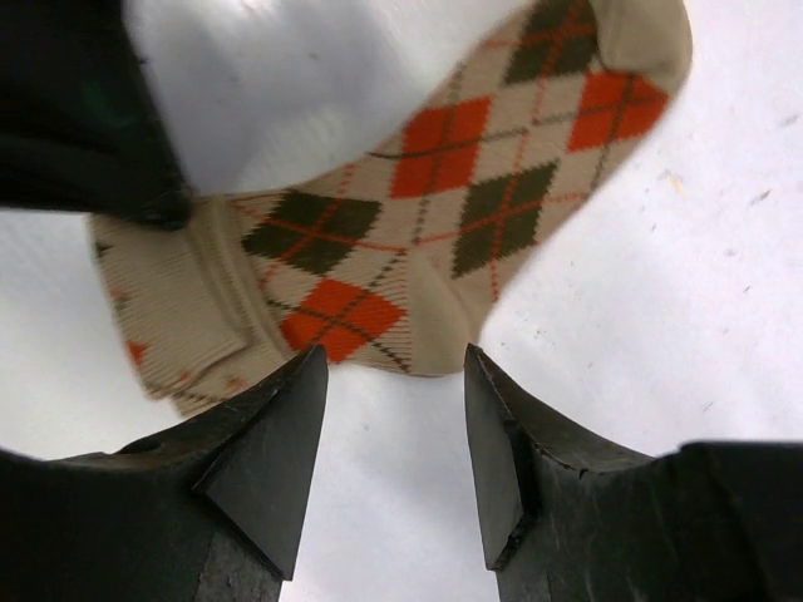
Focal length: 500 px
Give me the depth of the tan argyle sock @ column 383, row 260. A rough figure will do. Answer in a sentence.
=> Its depth is about 8 inches.
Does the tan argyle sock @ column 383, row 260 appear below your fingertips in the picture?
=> No.
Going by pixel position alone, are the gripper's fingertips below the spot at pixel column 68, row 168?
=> Yes.
